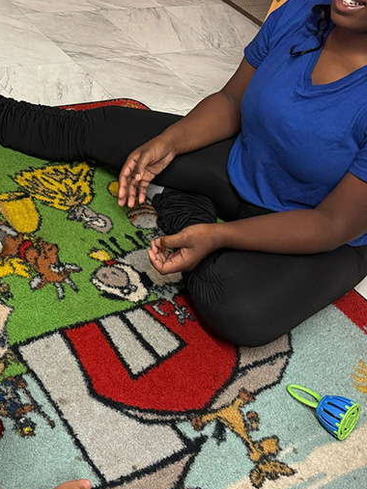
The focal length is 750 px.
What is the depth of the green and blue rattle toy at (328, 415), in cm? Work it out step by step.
Edges: (286, 388), (355, 425)
Actual span ≈ 14.8 cm
Span in pixels = √((355 - 286)² + (425 - 388)²) = 78 px
Depth = focal length · actual span / span in pixels = 750 · 14.8 / 78 = 142.3 cm
